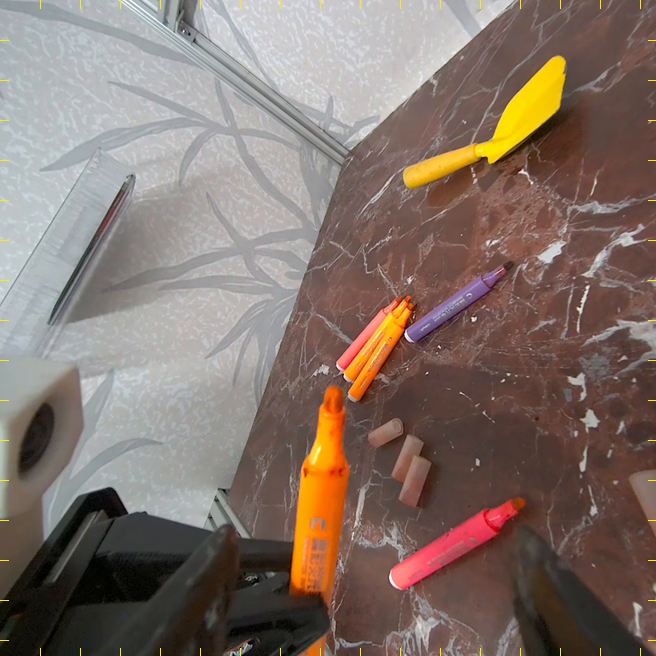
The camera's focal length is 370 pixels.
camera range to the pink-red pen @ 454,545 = 24.8 centimetres.
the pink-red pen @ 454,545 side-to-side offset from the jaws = Right: 6.0 centimetres.
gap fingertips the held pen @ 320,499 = 2.6 centimetres.
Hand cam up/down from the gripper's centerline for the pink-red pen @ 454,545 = Down.
